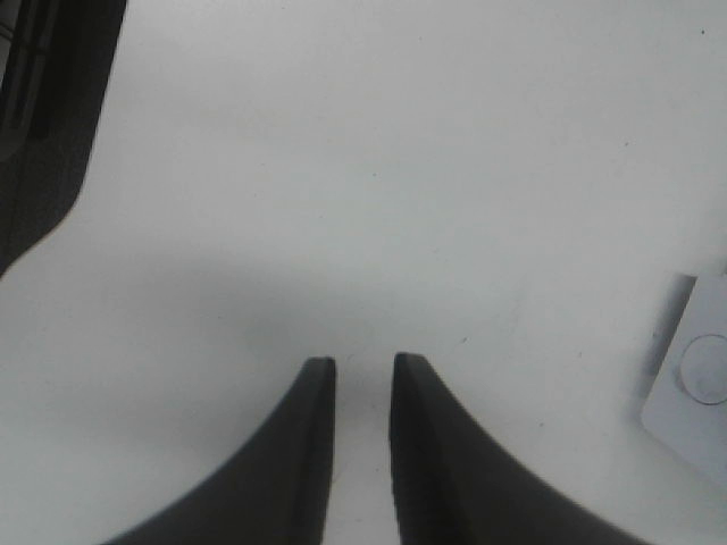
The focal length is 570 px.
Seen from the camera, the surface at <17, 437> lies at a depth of 26.4 centimeters.
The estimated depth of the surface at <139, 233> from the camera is 25.6 centimeters.
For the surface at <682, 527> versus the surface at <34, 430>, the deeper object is the surface at <682, 527>.
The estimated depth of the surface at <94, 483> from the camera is 27.7 centimeters.
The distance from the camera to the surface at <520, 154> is 28.9 centimeters.
